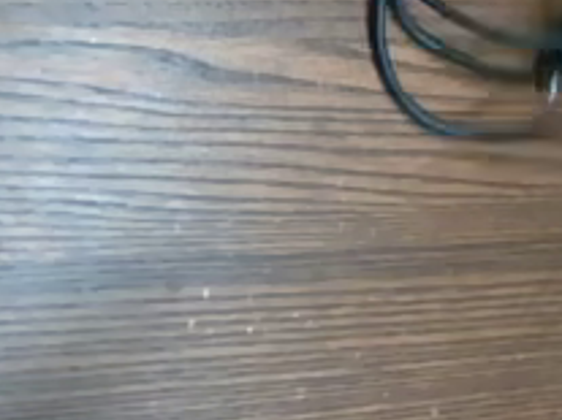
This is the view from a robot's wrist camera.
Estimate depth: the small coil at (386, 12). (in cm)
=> Roughly 31.5 centimeters
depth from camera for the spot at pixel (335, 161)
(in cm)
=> Roughly 30.7 centimeters
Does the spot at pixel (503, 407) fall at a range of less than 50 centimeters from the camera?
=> Yes
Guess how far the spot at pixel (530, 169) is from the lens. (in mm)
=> Roughly 340 millimeters
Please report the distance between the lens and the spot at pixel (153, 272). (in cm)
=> Roughly 28.1 centimeters
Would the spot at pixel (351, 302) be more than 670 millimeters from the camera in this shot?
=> No
